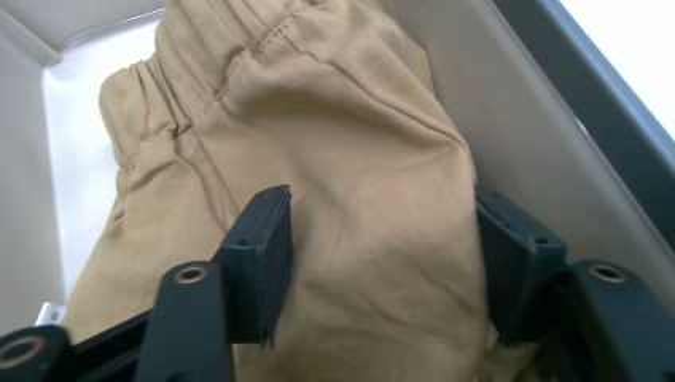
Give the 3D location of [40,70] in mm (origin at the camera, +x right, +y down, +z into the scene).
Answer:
(-162, -66, 187)

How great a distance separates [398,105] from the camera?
3.54 inches

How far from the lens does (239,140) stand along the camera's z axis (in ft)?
0.404

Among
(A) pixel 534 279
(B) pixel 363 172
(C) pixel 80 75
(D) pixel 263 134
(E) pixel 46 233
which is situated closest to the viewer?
(A) pixel 534 279

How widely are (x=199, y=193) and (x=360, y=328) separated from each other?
78 mm

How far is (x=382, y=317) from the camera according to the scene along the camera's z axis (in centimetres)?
8.3

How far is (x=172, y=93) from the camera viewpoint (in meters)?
0.144

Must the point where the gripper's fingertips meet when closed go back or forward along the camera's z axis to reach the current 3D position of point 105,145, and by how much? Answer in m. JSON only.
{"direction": "forward", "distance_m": 0.060}

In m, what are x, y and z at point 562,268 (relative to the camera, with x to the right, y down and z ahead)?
(0.046, 0.016, 0.070)

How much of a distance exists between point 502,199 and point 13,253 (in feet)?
0.580

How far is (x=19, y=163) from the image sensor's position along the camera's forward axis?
15.3cm

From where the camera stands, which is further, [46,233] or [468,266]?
[46,233]

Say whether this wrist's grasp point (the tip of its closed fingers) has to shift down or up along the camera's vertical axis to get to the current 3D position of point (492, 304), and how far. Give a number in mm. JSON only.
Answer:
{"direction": "down", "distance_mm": 19}

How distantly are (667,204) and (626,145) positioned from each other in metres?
0.014

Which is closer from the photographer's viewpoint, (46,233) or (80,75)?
(46,233)

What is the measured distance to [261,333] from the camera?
7.3cm

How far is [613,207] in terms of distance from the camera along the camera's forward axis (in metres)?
0.082

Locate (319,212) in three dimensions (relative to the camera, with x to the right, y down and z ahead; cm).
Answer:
(-0.5, 0.6, 9.5)

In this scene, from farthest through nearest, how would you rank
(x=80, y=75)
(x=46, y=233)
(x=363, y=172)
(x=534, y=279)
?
1. (x=80, y=75)
2. (x=46, y=233)
3. (x=363, y=172)
4. (x=534, y=279)

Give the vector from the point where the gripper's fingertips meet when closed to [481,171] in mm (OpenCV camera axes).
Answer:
(40, -14, 7)

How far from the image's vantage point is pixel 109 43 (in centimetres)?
19.3

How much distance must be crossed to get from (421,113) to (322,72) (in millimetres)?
28

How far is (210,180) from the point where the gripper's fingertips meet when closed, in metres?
0.060

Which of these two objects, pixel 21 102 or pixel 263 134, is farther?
pixel 21 102

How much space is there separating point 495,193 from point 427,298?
33 mm

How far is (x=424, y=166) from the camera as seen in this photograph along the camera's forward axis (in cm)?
8.9

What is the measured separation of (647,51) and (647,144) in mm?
164
